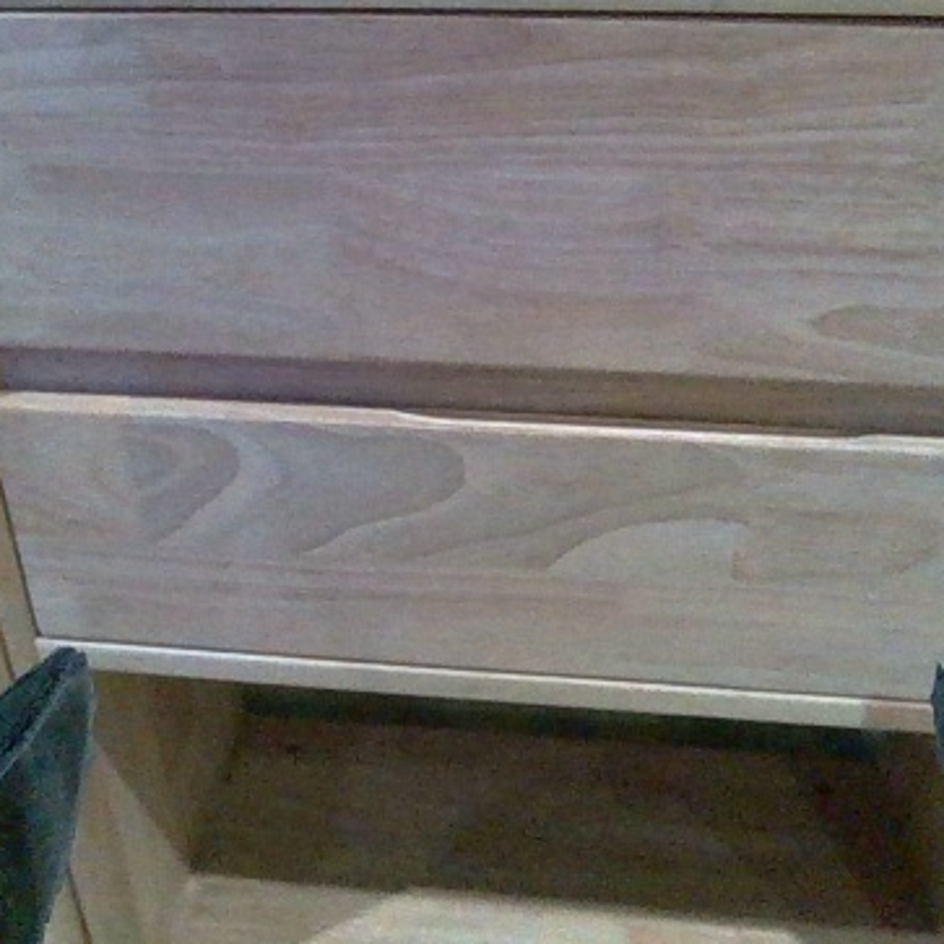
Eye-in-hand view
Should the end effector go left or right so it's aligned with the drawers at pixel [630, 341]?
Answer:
right
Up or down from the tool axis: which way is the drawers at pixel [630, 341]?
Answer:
down
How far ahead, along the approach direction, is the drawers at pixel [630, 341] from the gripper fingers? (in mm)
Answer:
about 291 millimeters
